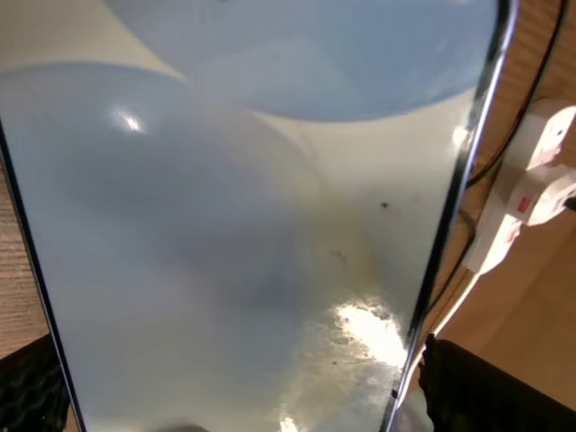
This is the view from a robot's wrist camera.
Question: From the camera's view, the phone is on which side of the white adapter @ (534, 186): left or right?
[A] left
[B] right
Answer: A

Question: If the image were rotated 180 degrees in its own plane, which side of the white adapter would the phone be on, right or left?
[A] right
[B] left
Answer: A

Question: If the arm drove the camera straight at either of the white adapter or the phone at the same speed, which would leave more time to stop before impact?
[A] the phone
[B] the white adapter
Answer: B

